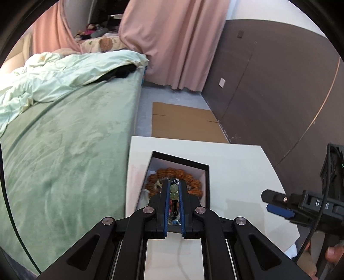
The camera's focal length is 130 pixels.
Question: please estimate depth for the surface at (147, 148)
A) 42.9 cm B) 30.2 cm C) 21.2 cm
Answer: B

Question: Any idea how far the bed @ (64, 151) is from the black box @ (206, 185)?
A) 31.7 cm B) 9.6 cm C) 17.4 cm
Answer: A

Question: is the surface at (173, 92) nearer to camera compared to the black box @ (206, 185)
A) No B) Yes
Answer: A

Question: Which is at less depth: the bed @ (64, 151) or the surface at (166, 59)?
A) the bed @ (64, 151) B) the surface at (166, 59)
Answer: A

Question: When you look at this photo, can you tell me which of the two, the surface at (229, 215) or the surface at (158, 65), is positioned farther away from the camera that took it?
A) the surface at (158, 65) B) the surface at (229, 215)
Answer: A

Question: the surface at (88, 137) further than 50 cm from cam
A) Yes B) No
Answer: B

Question: What's the distance to the surface at (143, 101) from the camera position?
A) 325.1 cm B) 129.6 cm C) 205.3 cm
Answer: B

